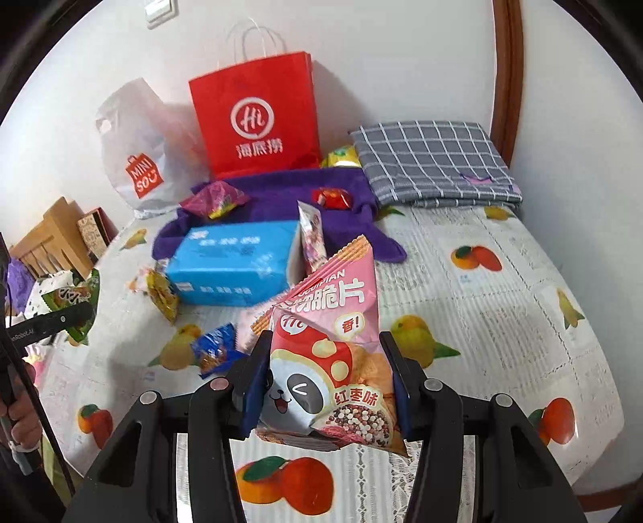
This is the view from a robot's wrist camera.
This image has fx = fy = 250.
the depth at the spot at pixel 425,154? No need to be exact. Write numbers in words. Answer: four hundred thirty-nine millimetres
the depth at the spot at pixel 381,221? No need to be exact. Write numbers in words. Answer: three hundred sixty-six millimetres
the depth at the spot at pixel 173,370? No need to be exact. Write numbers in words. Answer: two hundred thirteen millimetres
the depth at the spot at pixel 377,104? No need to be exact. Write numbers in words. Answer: four hundred fifty-five millimetres
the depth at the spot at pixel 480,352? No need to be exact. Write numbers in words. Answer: two hundred five millimetres
